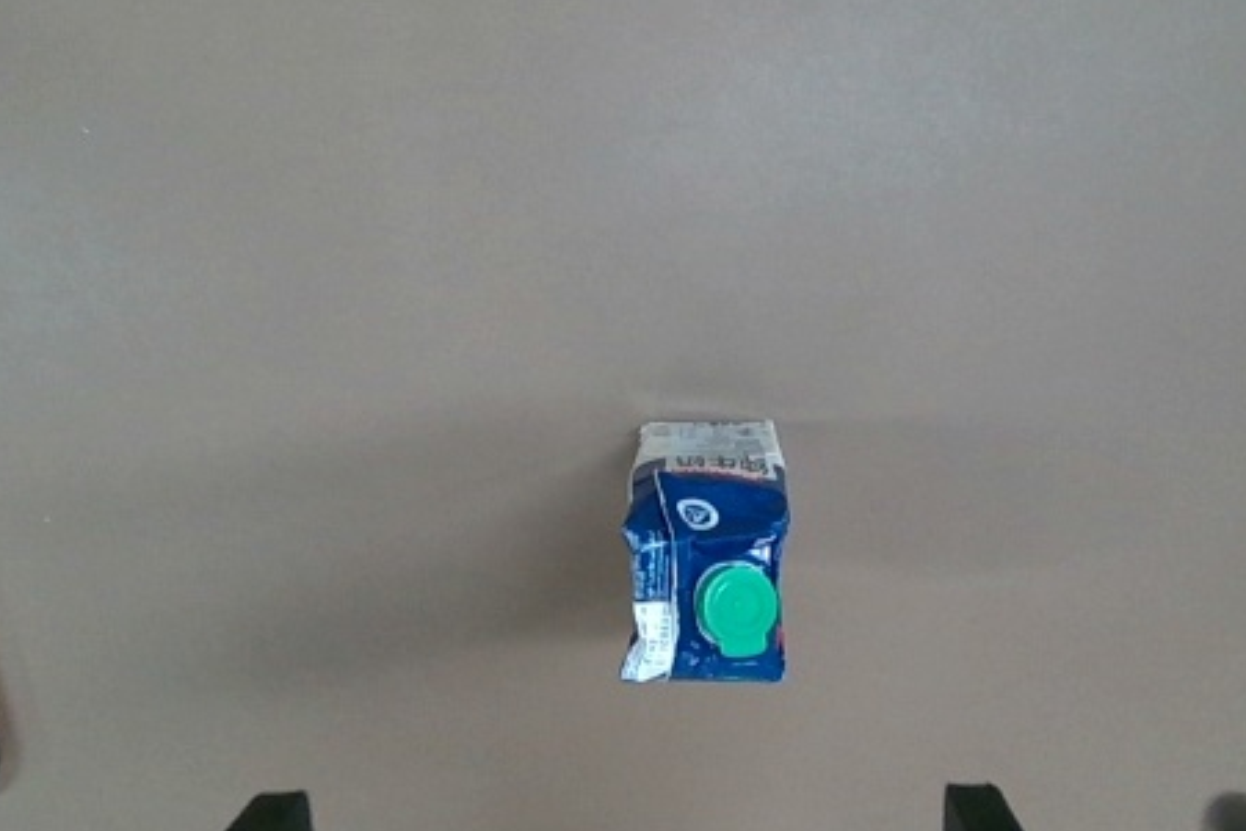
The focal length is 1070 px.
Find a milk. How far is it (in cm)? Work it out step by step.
Position in the image: (708, 592)
Edge pixels: (634, 552), (780, 552)
Apparent span = 780 - 634 = 146 px
Actual span ≈ 5.8 cm
Depth = focal length × actual span / apparent span = 1070 × 5.8 / 146 = 42.5 cm
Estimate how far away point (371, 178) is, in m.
0.58
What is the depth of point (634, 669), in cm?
42.3
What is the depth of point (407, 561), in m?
0.62
